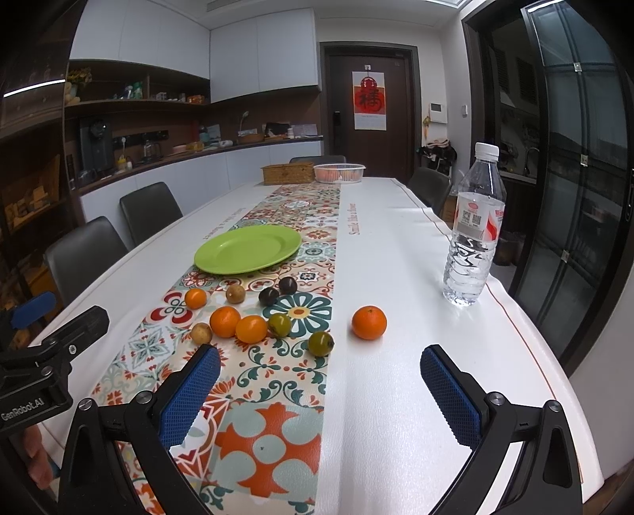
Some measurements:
Q1. Point (371, 248) and point (419, 414): which is further from the camera? Reply in plain English.
A1. Point (371, 248) is more distant.

Q2. Which of point (433, 320) and point (235, 131) is at the greater distance from the camera? Reply in plain English.
A2. Point (235, 131), I'd say.

Q3. Point (486, 262) vs point (522, 276): is the first one farther from the camera?
A3. No.

